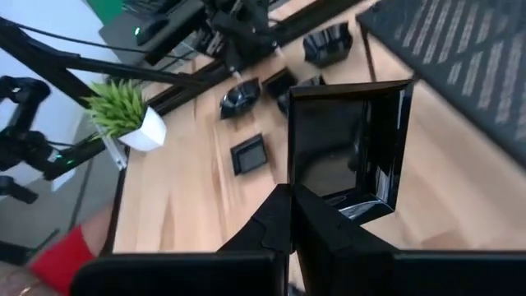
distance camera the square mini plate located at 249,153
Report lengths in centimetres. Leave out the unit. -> 44.3
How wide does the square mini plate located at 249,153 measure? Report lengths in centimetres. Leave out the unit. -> 5.8
